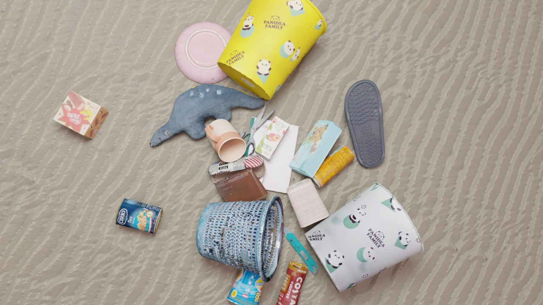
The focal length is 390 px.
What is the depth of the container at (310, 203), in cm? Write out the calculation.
Edge pixels: (297, 182), (315, 222)
Actual size ≈ 12.8 cm
Size in the image = √((315 - 297)² + (222 - 182)²) = 44 px
Distance from the camera = focal length × actual size / size in the image = 390 × 12.8 / 44 = 113.5 cm
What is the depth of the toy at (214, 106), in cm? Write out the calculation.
Edge pixels: (150, 146), (248, 94)
Actual size ≈ 32.0 cm
Size in the image = √((248 - 150)² + (146 - 94)²) = 111 px
Distance from the camera = focal length × actual size / size in the image = 390 × 32.0 / 111 = 112.4 cm
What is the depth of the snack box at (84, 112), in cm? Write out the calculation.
Edge pixels: (61, 104), (101, 126)
Actual size ≈ 12.6 cm
Size in the image = √((101 - 61)² + (126 - 104)²) = 46 px
Distance from the camera = focal length × actual size / size in the image = 390 × 12.6 / 46 = 106.8 cm
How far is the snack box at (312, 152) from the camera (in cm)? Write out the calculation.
Edge pixels: (332, 121), (298, 173)
Actual size ≈ 18.3 cm
Size in the image = √((332 - 298)² + (173 - 121)²) = 62 px
Distance from the camera = focal length × actual size / size in the image = 390 × 18.3 / 62 = 115.1 cm
